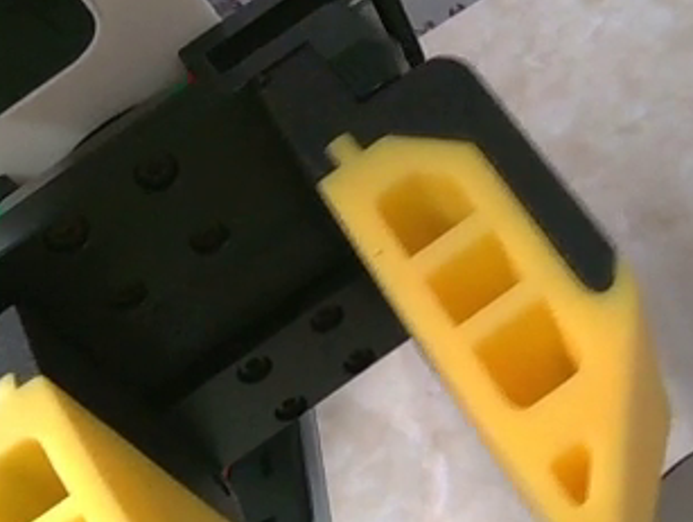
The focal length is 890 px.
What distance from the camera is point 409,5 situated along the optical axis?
69.2 cm

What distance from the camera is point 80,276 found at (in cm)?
13.8

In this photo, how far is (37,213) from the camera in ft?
0.439

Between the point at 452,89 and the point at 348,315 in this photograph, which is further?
the point at 348,315

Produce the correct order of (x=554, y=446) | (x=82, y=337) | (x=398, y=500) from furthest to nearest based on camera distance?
(x=398, y=500) → (x=82, y=337) → (x=554, y=446)

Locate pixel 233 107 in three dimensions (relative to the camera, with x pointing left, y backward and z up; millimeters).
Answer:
(17, -133, 23)

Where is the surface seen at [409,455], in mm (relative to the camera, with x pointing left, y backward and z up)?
(-29, -401, -89)

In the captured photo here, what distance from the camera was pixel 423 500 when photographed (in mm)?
381

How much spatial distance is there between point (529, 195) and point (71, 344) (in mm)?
76

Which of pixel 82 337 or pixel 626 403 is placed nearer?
pixel 626 403

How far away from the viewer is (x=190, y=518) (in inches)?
5.16

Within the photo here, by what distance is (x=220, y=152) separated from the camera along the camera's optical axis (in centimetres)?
13.6

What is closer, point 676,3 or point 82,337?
point 82,337

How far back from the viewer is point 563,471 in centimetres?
9.9

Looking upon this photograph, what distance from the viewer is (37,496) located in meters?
0.116

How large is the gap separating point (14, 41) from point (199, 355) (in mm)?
66

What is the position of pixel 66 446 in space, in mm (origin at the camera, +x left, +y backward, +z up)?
(35, -111, -23)

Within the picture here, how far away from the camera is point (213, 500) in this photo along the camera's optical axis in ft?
0.497

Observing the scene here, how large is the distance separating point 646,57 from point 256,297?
0.399 meters

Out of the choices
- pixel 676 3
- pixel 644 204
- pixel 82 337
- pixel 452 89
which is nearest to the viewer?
pixel 452 89

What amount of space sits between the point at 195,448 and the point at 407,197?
7.1 cm
